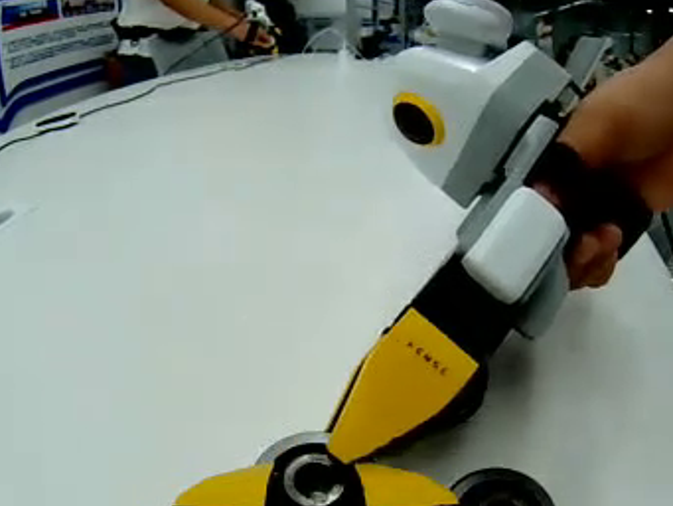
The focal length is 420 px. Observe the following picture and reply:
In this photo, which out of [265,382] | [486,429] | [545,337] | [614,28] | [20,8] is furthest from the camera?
[614,28]

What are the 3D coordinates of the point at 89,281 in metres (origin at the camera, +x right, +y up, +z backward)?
(-0.159, -0.017, -0.237)

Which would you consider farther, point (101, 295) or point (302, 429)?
point (101, 295)

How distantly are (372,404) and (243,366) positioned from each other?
84 millimetres

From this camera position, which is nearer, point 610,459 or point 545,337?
point 610,459

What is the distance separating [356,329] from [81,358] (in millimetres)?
142

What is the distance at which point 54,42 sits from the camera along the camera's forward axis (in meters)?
1.72

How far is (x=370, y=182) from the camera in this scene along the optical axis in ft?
1.21

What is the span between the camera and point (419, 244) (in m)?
0.28

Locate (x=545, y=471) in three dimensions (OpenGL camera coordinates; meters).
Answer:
(0.084, -0.084, -0.133)

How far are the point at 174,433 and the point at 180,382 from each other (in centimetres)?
2.8

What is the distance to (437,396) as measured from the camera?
116 millimetres

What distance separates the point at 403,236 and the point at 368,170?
0.421 feet

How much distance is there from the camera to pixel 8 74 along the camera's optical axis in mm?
1515

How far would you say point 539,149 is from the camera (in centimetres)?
13.2

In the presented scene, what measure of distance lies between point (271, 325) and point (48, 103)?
2.41 meters

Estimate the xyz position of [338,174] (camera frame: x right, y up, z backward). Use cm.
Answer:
(0.2, 7.3, -38.7)

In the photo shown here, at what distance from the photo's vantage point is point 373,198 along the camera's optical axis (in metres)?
0.34

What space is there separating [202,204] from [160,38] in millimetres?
1314

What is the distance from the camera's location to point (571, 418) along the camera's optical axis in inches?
6.07

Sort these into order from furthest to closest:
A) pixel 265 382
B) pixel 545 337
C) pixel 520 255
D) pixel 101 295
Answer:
pixel 101 295 > pixel 545 337 > pixel 265 382 > pixel 520 255

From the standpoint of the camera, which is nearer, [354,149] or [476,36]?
[476,36]

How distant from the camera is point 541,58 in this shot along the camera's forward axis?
0.477 feet
